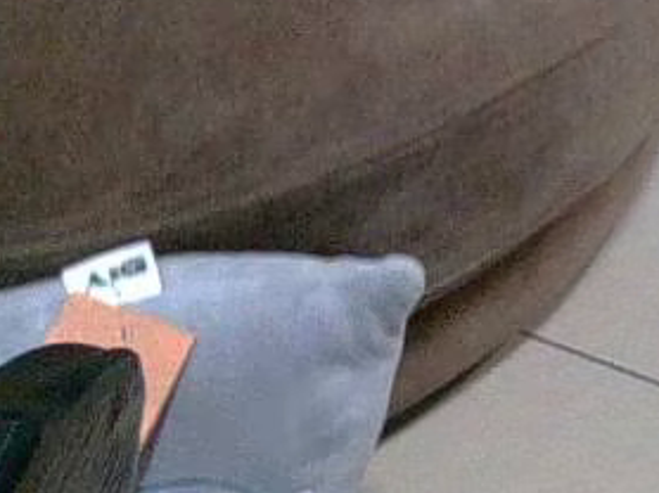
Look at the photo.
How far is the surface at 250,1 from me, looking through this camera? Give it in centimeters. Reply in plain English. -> In this image, the depth of the surface at 250,1 is roughly 35.3 cm.
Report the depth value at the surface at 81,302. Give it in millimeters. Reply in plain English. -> Looking through the camera, the surface at 81,302 is about 293 mm away.
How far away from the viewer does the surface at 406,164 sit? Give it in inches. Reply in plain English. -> Looking through the camera, the surface at 406,164 is about 15.0 in away.
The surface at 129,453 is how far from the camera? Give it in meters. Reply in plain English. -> The surface at 129,453 is at a depth of 0.104 m.
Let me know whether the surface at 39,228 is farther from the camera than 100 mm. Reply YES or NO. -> YES
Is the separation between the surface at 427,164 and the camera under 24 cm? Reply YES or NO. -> NO
